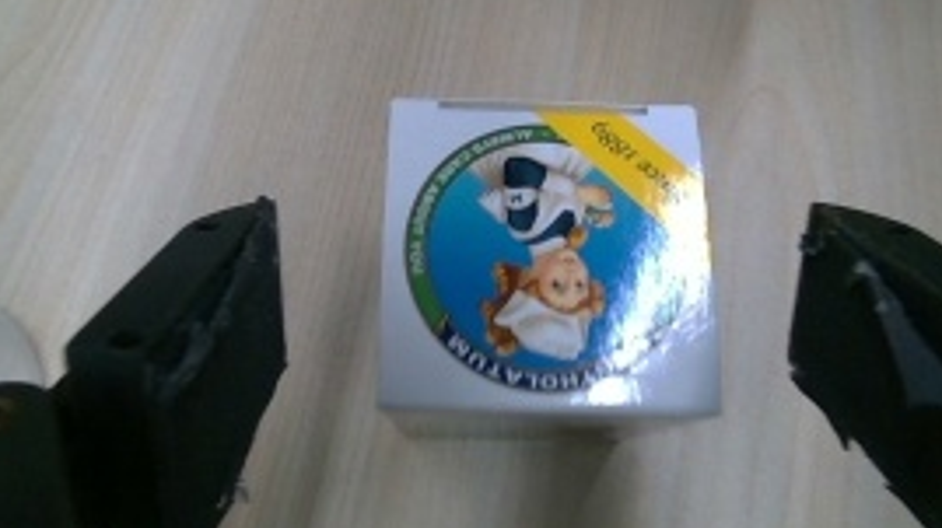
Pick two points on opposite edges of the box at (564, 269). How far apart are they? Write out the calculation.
Actual size ~ 4.4 cm
Edge pixels: (382, 265), (708, 273)
Size in the image = sqrt((708 - 382)**2 + (273 - 265)**2) = 326 px
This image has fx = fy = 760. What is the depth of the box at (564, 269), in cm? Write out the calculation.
Depth = focal length * actual size / size in the image = 760 * 4.4 / 326 = 10.3 cm
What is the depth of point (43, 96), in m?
0.182
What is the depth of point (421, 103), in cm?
11.2
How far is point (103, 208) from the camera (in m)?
0.172
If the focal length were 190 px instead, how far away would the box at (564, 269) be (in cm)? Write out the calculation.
Depth = focal length * actual size / size in the image = 190 * 4.4 / 326 = 2.6 cm
